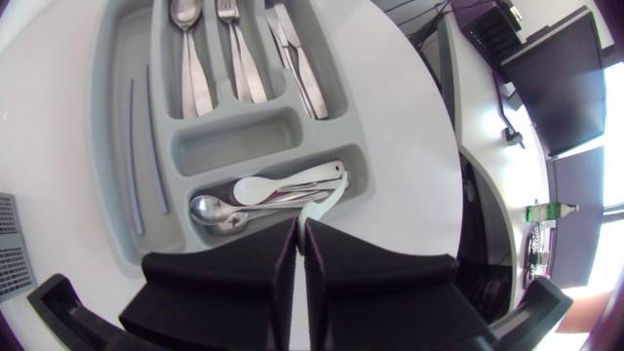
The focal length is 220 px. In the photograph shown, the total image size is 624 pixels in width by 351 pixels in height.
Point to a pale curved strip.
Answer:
(330, 203)

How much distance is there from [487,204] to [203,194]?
195.3 cm

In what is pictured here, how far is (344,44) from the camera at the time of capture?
30.7cm

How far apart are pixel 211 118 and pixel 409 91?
32.0 cm

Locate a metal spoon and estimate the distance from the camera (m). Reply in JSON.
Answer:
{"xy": [205, 207], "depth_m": 0.184}

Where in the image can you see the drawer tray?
(112,117)

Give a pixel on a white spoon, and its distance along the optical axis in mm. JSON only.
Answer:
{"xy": [255, 190], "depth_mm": 212}

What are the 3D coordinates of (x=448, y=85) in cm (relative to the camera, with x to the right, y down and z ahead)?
(42.7, -23.2, 51.8)

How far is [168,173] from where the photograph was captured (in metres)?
0.163

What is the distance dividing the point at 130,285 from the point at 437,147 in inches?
19.32

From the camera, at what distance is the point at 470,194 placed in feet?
4.457

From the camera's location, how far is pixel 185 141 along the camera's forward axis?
18.8 centimetres

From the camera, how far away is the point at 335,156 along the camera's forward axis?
0.250 m

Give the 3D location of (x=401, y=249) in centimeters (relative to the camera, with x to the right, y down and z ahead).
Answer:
(14.0, 12.1, 27.9)

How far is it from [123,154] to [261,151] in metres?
0.157

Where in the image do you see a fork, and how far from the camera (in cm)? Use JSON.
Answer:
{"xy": [234, 49], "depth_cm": 23.4}

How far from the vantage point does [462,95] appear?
0.427 m

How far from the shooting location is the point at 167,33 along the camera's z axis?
194 millimetres

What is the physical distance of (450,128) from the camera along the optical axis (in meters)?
0.370

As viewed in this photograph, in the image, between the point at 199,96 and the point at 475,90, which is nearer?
the point at 199,96

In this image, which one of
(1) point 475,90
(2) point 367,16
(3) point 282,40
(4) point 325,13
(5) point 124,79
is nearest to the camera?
(5) point 124,79

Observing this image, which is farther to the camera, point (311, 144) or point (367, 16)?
point (367, 16)
